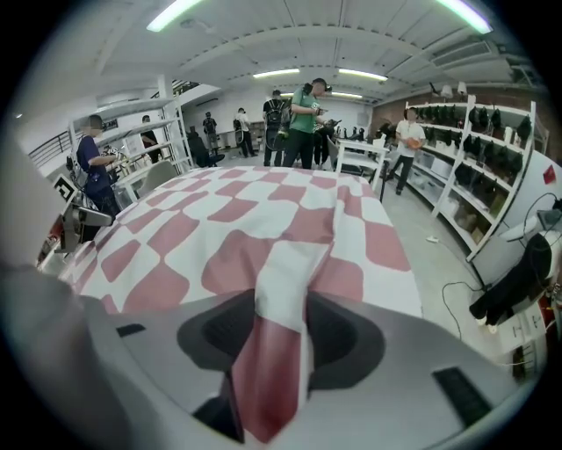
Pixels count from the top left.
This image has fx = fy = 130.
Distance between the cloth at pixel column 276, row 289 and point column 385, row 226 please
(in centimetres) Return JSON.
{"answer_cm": 19.5}
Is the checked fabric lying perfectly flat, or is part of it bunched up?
Part of it is bunched up into a fold between the gripper's fingers.
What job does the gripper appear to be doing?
It seems to be gripping and handling a checked cloth, perhaps to spread or fold it.
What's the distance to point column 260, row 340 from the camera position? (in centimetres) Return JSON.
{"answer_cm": 8.4}
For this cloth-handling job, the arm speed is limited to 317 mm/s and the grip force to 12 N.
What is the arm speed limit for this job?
317 mm/s
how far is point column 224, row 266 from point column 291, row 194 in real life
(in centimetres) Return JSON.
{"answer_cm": 19.8}
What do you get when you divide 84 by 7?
Dividing 84 by 7 gives 12.
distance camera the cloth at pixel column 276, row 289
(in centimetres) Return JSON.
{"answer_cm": 12.0}
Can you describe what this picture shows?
A wide-angle view from a gripper shows a red and white checked cloth held between dark fingers, with several people and white shelves in a bright room behind it.
